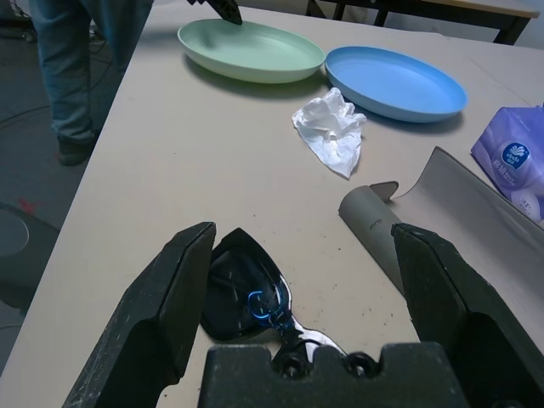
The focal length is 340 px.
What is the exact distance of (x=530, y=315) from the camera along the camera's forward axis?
22.0 centimetres

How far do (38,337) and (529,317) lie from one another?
0.955 ft

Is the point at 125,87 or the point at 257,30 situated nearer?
the point at 125,87

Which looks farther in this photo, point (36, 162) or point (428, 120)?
point (36, 162)

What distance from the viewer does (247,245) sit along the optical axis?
7.85 inches

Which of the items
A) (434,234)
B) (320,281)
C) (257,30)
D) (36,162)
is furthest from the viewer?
(36,162)

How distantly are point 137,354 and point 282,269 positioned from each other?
14.8 centimetres

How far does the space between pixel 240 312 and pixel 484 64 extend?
2.270 ft

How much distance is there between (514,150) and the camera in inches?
11.90

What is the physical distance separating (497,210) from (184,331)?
0.230 metres

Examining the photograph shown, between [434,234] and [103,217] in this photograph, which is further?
[103,217]

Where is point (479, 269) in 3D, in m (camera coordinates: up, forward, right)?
(-0.048, 0.243, 0.155)

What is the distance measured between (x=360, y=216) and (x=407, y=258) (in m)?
0.138

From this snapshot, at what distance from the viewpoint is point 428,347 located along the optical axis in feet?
0.200

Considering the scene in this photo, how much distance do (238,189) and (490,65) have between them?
2.063ft

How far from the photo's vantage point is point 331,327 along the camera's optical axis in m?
0.194

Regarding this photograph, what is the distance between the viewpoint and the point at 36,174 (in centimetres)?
118.2

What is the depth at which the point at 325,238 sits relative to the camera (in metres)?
0.242

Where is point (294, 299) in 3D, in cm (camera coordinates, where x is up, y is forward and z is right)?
(-5.8, 20.3, 1.6)

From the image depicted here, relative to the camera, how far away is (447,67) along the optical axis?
570mm

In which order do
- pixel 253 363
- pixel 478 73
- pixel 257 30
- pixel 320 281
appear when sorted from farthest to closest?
1. pixel 478 73
2. pixel 257 30
3. pixel 320 281
4. pixel 253 363

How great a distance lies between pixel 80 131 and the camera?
115.9cm

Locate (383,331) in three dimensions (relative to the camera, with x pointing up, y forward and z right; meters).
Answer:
(-0.076, 0.198, 0.069)
